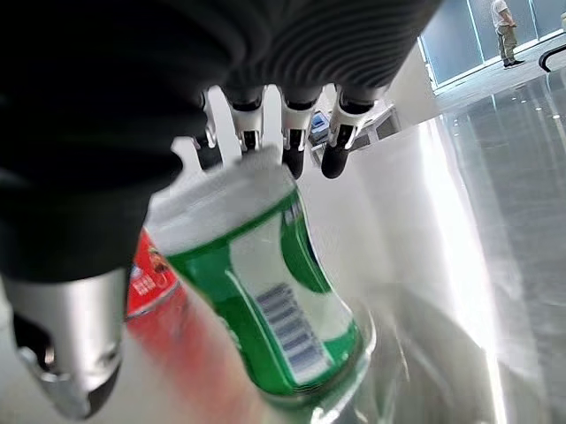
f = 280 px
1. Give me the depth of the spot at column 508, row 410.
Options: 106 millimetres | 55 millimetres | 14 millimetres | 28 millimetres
106 millimetres
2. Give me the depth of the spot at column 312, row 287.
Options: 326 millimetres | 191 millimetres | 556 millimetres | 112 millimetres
112 millimetres
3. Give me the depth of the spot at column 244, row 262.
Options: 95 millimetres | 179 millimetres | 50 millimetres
95 millimetres
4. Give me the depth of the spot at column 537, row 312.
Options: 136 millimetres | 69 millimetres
136 millimetres
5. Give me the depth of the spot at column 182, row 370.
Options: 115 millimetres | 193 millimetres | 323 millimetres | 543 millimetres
193 millimetres
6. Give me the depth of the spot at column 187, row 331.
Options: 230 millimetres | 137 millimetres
230 millimetres
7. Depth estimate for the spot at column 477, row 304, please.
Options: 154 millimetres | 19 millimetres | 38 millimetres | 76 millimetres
154 millimetres
